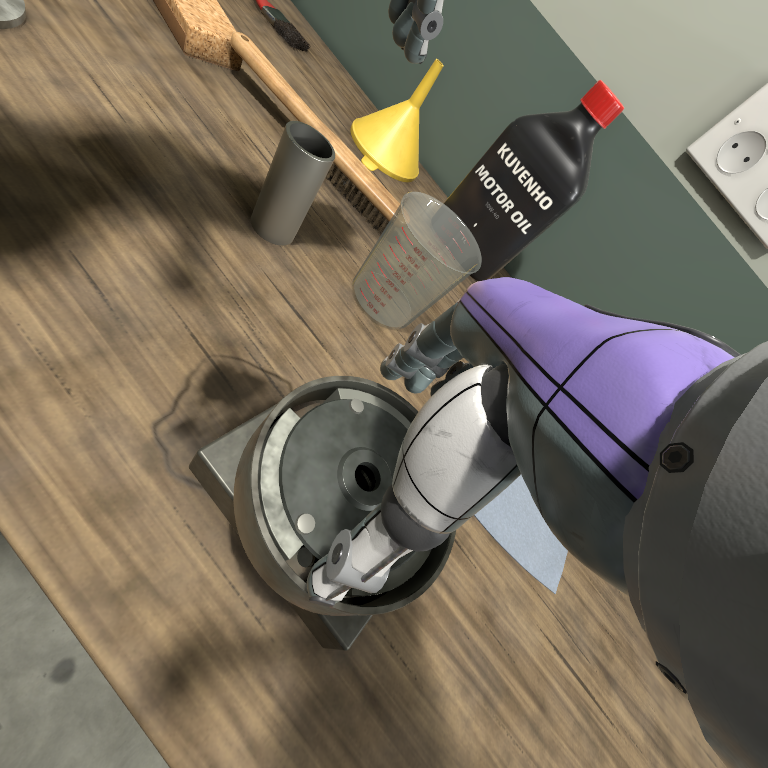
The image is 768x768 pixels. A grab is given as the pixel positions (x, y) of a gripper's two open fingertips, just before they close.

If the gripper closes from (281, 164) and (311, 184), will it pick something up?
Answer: No

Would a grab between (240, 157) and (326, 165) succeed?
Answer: Yes

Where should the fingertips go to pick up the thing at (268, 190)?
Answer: [[259, 151], [331, 197]]

